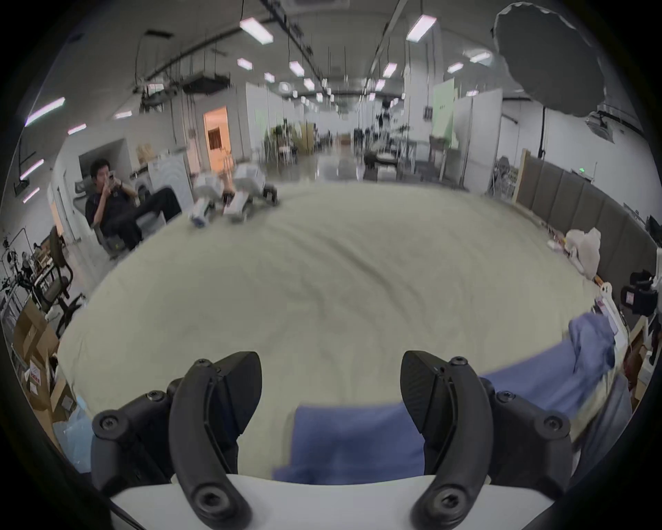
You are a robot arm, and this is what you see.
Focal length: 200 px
> Report the depth value at the point at (213, 113). Use cm. No need to be exact. Digits only.
452
> which of the point at (422, 267) and the point at (383, 330) does the camera see from farther away
point at (422, 267)
> Which is nearer to us in this shot, the point at (351, 351) or the point at (298, 95)?
point at (351, 351)
> The point at (329, 387) is less than 37 centimetres from camera, true? Write 1 for yes and 0 for no.
1
> Say the depth of the point at (428, 173). Use cm. No need to be exact. Digits only.
374
> In the actual world, the point at (422, 267) is how far from the point at (428, 173) in cm? No need to be exact. Digits only.
443
> Can you measure the point at (213, 113) to the point at (298, 95) in cm? No need to be exact. Digits only.
298
